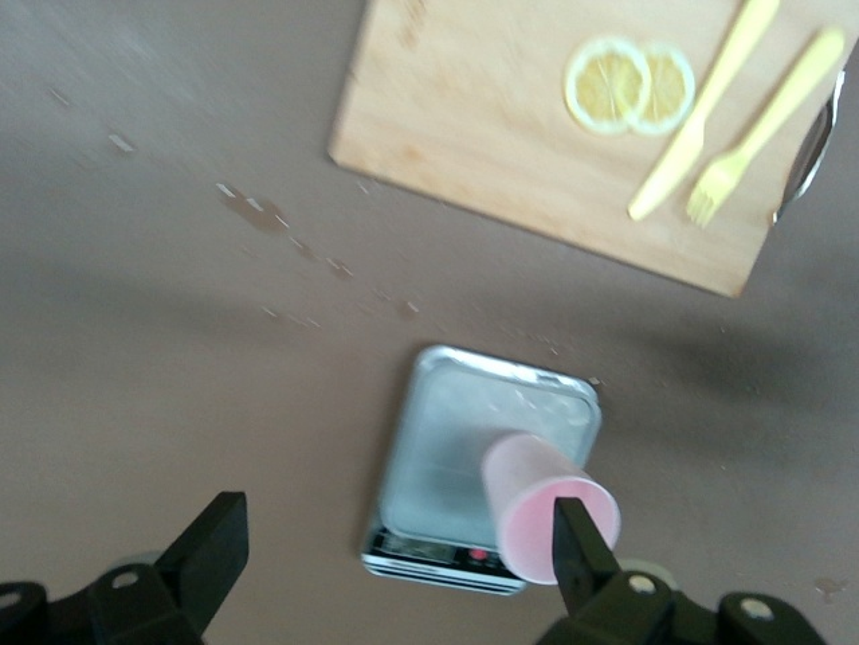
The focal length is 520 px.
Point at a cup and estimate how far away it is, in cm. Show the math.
Location: (526, 473)
Edge pixels: (496, 531), (586, 474)
Size in pixels = √((586 − 496)² + (531 − 474)²) = 107 px
Actual size ≈ 6.4 cm
Distance from the camera = focal length × actual size / size in pixels = 520 × 6.4 / 107 = 31.1 cm
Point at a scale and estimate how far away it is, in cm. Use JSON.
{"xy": [431, 534], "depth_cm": 40.6}
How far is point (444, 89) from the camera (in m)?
0.35
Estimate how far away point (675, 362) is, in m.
0.43
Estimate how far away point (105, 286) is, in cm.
36.7
